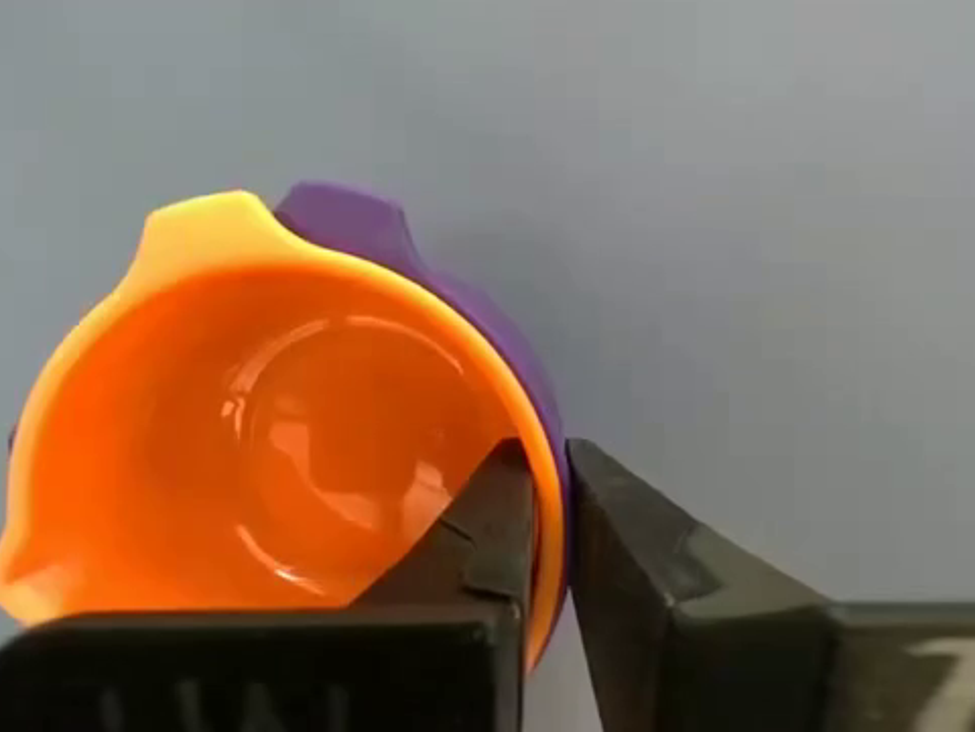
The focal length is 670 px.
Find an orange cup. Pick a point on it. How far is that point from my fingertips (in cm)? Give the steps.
Where the fingertips would meet: at (566, 485), depth ≈ 10.9 cm
Orange cup: at (273, 405), depth ≈ 12.8 cm
Forward = object depth - fingertip depth = 12.8 - 10.9 = 1.9 cm
Right of the fingertips ≈ -5.4 cm
Down from the fingertips ≈ -1.2 cm
Distance = sqrt(forward^2 + right^2 + down^2) = sqrt(1.9^2 + (-5.4)^2 + (-1.2)^2) = 5.8 cm
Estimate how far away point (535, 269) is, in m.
0.154
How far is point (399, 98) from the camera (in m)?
0.162
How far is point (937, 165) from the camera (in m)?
0.134
